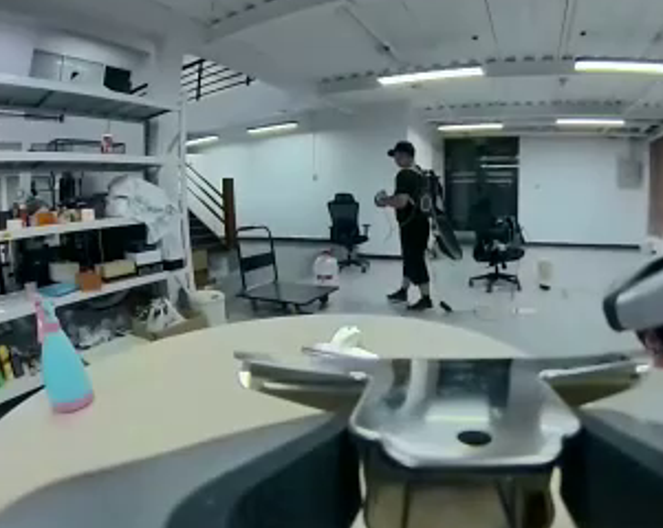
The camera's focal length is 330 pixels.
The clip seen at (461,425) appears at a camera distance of 88 mm.
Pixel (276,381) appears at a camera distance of 141 mm.
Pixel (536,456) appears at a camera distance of 67 mm.
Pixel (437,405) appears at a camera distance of 98 mm.
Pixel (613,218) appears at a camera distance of 3882 mm.
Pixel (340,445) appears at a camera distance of 93 mm.
